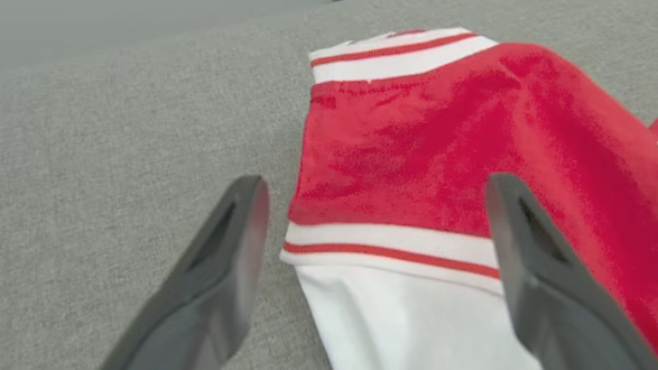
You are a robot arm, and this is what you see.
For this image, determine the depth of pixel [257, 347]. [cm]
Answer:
22.1
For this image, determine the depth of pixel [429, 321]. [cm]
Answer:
19.7
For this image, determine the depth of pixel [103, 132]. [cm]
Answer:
30.3
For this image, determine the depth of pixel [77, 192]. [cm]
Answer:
27.7
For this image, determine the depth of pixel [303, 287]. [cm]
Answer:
21.4
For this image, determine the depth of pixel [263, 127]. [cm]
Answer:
29.6
